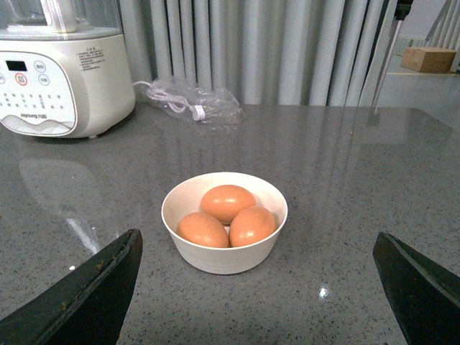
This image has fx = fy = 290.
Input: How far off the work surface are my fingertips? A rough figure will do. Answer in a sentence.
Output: I'd estimate 142 mm.
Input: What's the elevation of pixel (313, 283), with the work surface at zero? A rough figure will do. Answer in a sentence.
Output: Its height is 0 mm.
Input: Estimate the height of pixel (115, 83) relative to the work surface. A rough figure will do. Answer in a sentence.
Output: Its height is 93 mm.
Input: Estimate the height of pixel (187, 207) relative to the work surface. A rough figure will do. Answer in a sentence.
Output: It's 29 mm up.
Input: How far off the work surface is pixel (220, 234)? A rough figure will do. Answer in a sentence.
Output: Its height is 38 mm.
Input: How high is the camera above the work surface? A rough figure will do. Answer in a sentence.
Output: The camera is at 212 mm.
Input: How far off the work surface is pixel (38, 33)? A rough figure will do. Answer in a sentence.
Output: Its height is 178 mm.
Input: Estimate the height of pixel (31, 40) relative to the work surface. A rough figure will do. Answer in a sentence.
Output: Its height is 170 mm.
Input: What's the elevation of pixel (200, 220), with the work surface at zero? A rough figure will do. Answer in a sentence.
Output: Its height is 43 mm.
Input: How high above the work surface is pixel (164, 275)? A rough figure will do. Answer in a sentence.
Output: Its height is 0 mm.
